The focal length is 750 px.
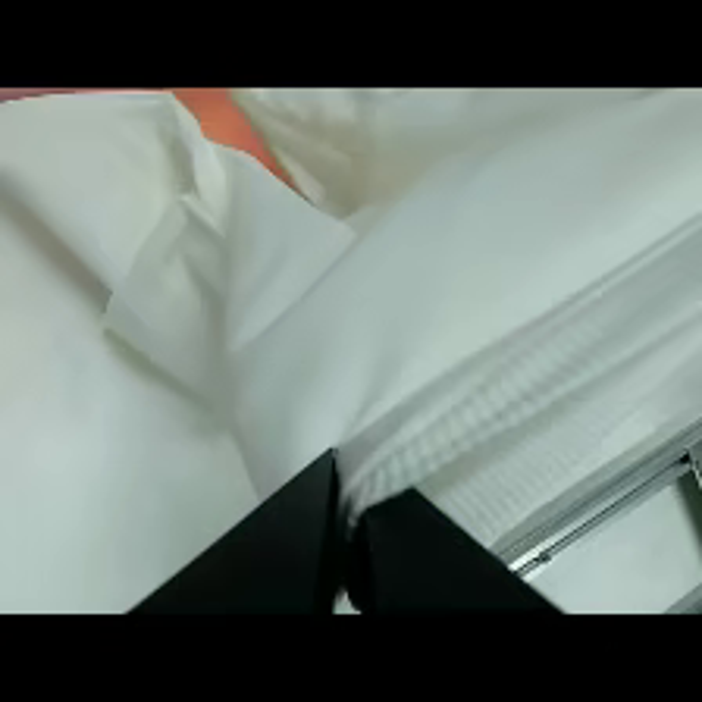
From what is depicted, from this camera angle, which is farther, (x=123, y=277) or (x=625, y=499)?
(x=625, y=499)

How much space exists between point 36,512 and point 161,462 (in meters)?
0.068

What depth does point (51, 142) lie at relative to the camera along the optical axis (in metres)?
0.371

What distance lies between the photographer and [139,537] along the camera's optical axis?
407 mm

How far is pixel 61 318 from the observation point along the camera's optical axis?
0.386 metres

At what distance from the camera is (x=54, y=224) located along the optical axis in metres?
0.377

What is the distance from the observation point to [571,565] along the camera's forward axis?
1.643 feet

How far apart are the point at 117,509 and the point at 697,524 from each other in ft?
1.311

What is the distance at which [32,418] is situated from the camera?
384mm

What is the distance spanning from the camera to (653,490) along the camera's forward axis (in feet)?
1.688

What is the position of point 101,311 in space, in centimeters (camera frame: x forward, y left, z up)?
(39.2, 11.8, 2.7)

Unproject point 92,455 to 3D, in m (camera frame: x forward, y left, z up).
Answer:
(0.396, 0.124, -0.049)

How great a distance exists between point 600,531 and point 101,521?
0.323 metres

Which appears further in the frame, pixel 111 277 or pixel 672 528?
pixel 672 528

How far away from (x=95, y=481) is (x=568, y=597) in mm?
316

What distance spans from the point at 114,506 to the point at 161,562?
41mm

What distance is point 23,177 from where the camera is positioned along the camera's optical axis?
1.208 ft

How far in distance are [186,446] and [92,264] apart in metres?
0.108

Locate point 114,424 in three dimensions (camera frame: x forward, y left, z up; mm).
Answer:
(398, 113, -33)

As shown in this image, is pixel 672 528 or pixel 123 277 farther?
pixel 672 528

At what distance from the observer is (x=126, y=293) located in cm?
38.7
